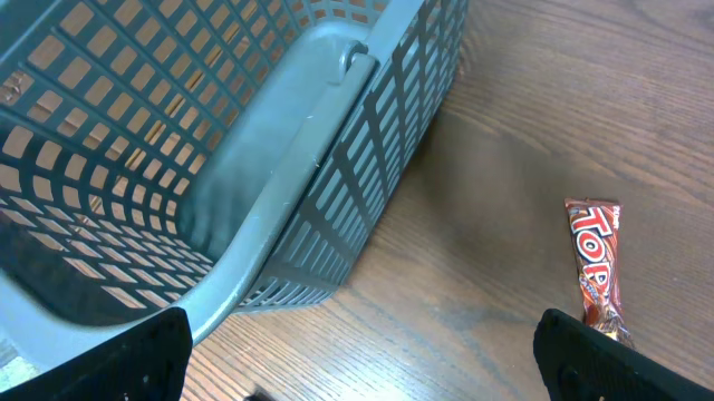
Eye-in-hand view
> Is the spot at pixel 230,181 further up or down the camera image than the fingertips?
In the camera image, the spot at pixel 230,181 appears further up.
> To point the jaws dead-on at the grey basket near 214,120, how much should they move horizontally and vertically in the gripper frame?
The gripper should go 17.8 centimeters left and 3.4 centimeters down.
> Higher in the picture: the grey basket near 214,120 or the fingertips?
The grey basket near 214,120 is higher in the picture.
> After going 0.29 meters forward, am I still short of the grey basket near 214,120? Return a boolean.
true
